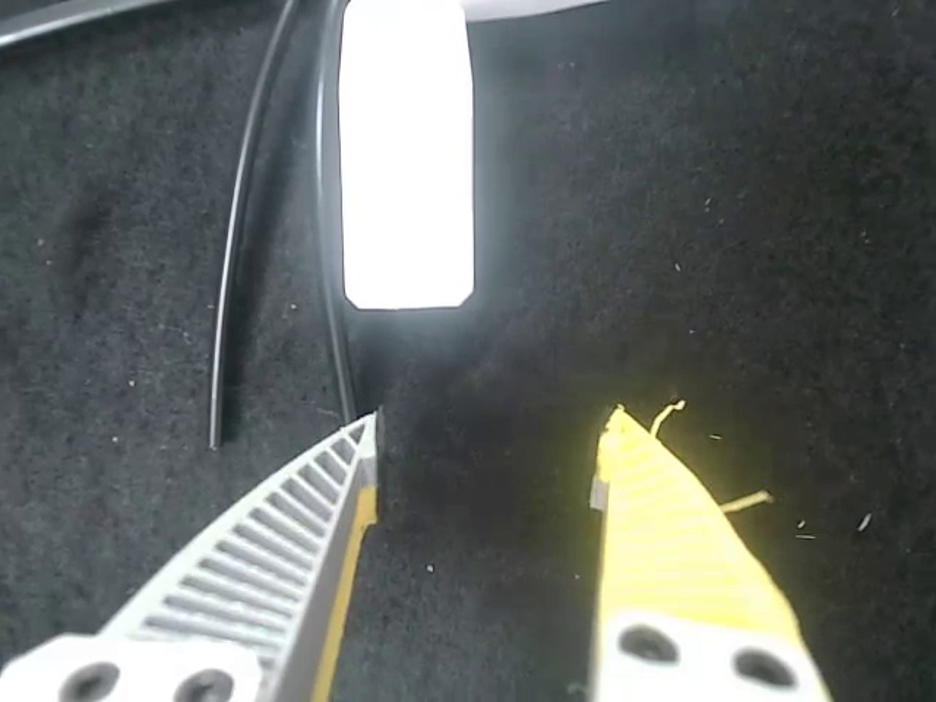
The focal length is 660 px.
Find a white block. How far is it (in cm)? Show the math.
Position in the image: (407, 154)
Edge pixels: (340, 155), (473, 155)
Size in pixels = 473 - 340 = 133 px
True size ≈ 2.1 cm
Distance = focal length × true size / size in pixels = 660 × 2.1 / 133 = 10.4 cm
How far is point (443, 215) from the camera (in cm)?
10.7
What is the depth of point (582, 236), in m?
0.136
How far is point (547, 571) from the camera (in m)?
0.143
